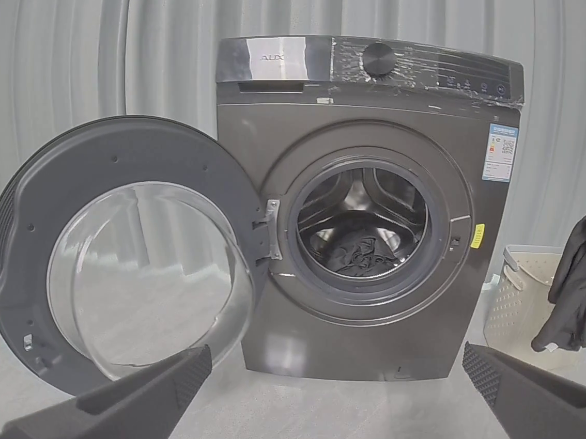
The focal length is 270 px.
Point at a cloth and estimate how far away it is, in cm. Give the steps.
Pixel: (360, 254)
Edges: (327, 260), (389, 247)
Apparent size = √((389 - 327)² + (260 - 247)²) = 63 px
Physical size ≈ 18.9 cm
Distance = focal length · physical size / apparent size = 270 · 18.9 / 63 = 81.0 cm
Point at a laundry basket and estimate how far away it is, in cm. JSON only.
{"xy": [519, 312], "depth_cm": 67.1}
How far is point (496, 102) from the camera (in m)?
0.440
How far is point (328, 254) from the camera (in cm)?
84.6
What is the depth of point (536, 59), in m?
0.872
